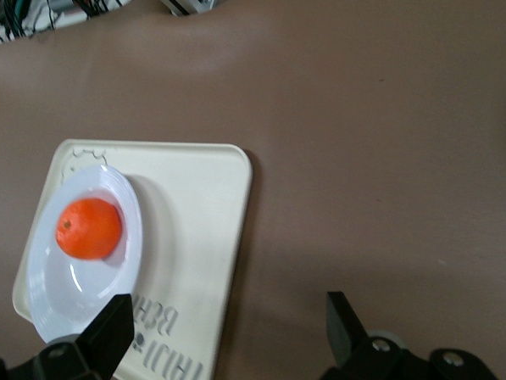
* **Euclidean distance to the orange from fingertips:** 26.9 cm
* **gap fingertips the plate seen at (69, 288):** 37.3 cm
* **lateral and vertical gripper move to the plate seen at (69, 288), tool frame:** left by 23.3 cm and down by 12.1 cm
